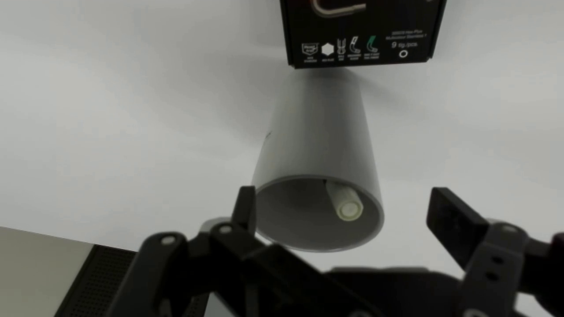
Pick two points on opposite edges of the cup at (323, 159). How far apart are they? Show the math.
Physical size ≈ 7.4 cm
Opposite edges: (255, 167), (373, 154)
Size in the image = √((373 − 255)² + (167 − 154)²) = 119 px
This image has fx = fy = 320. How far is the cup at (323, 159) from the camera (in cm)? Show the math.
Depth = focal length × physical size ÷ size in the image = 320 × 7.4 ÷ 119 = 19.9 cm
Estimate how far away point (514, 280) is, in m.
0.084
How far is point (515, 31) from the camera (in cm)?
22.4
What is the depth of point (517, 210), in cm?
36.8
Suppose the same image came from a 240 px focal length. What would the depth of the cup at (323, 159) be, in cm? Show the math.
Depth = focal length × physical size ÷ size in the image = 240 × 7.4 ÷ 119 = 14.9 cm
